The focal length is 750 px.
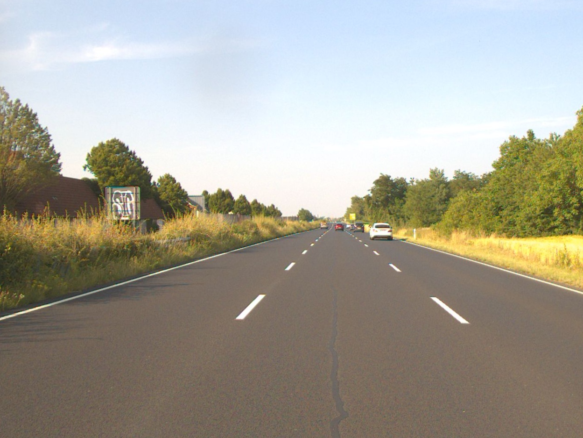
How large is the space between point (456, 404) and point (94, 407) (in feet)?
9.87

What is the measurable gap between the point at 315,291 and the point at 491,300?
3.73m

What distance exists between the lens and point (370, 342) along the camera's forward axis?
30.9 ft

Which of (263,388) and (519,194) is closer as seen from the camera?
(263,388)

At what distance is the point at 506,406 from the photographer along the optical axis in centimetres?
614

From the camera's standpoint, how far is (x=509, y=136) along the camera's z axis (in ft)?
255

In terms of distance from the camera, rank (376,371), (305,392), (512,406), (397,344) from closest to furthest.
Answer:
1. (512,406)
2. (305,392)
3. (376,371)
4. (397,344)

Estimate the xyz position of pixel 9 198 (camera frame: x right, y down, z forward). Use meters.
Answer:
(-22.70, -1.53, 62.83)

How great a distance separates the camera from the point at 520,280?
19.6 meters

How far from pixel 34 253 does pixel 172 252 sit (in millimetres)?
11476

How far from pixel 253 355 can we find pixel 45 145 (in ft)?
180

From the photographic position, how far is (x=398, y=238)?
221 ft

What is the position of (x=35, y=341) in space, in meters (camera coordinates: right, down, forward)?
(-3.19, 1.46, 9.72)

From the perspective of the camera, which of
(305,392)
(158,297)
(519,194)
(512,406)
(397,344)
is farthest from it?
(519,194)

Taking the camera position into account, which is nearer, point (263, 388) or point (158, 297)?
point (263, 388)

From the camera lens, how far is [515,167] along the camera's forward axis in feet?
244

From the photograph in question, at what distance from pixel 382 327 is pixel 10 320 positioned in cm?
554

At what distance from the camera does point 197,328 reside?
10.7 m

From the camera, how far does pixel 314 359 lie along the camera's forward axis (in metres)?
8.24

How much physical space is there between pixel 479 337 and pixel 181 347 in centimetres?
387

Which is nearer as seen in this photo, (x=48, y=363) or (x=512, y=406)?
(x=512, y=406)

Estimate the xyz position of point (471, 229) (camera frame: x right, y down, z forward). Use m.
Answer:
(15.22, 0.83, 62.94)

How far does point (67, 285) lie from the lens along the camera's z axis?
15.7 m
